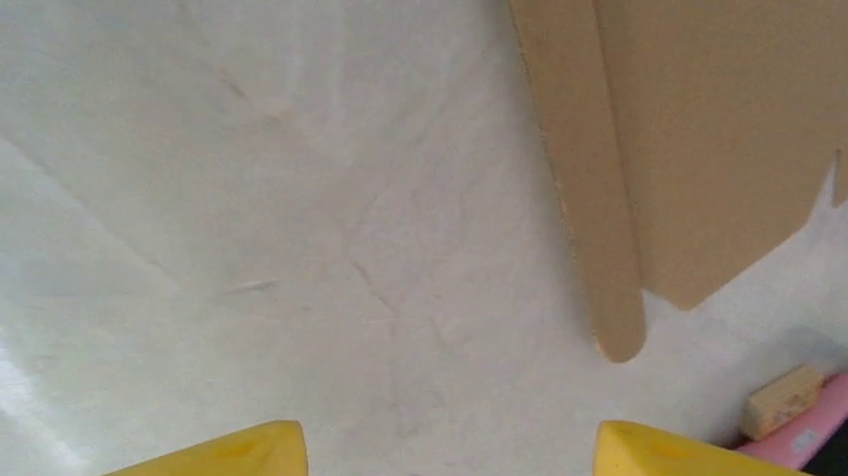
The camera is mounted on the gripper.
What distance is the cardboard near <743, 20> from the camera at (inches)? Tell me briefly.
Looks like 8.9 inches.
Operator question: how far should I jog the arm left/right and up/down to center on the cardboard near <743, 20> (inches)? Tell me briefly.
4.7 inches right and 2.1 inches up, then it's aligned.
